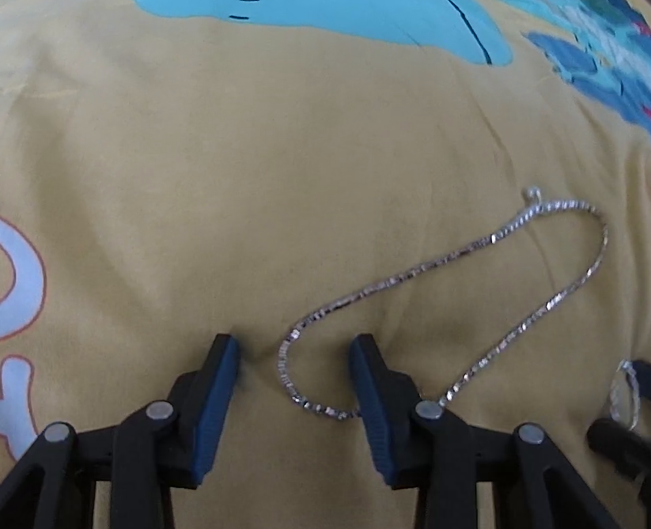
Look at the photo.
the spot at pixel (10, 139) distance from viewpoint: 0.111 m.
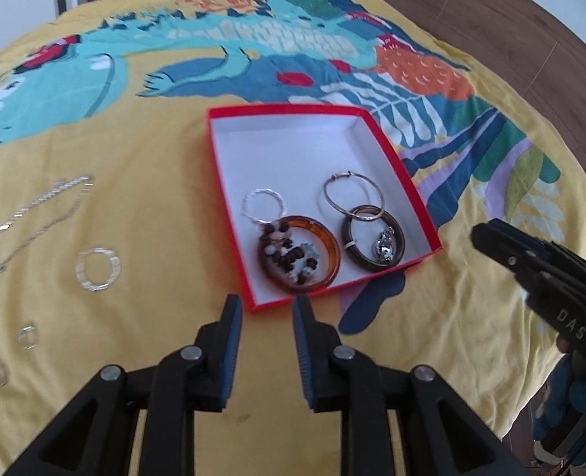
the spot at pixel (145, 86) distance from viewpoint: 0.300 m.
